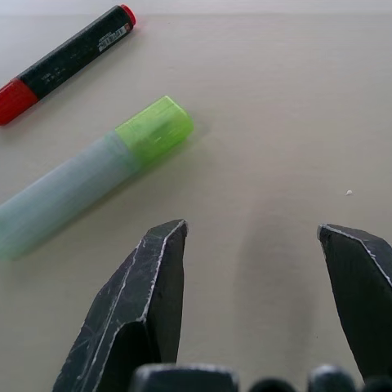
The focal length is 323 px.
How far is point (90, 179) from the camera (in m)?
0.164
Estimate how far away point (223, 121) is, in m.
0.173
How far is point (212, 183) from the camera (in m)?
0.153
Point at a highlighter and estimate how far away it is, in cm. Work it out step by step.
Pixel: (85, 175)
Edges: (72, 159), (99, 199)
Span in the image = √((99 − 72)² + (199 − 159)²) = 48 px
True span ≈ 2.6 cm
Depth = focal length × true span / span in the image = 323 × 2.6 / 48 = 17.5 cm
